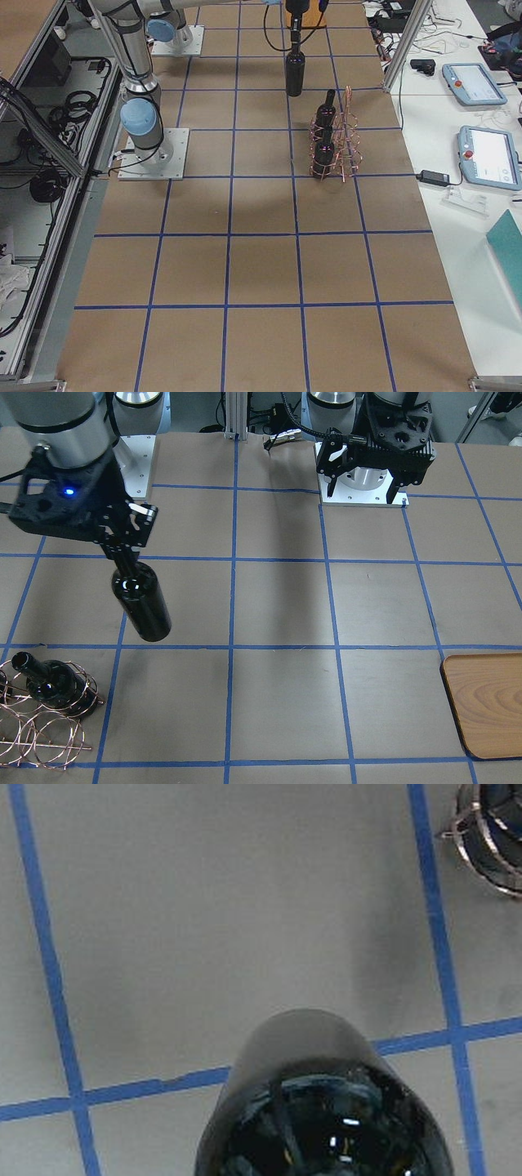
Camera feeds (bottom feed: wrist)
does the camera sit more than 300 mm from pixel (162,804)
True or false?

True

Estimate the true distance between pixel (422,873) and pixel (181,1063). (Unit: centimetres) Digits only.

19.2

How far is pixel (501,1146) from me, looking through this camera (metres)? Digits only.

0.478

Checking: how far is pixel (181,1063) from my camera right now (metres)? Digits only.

0.490

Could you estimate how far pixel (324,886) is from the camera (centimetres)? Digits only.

48.0

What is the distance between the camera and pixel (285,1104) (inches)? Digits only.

7.3

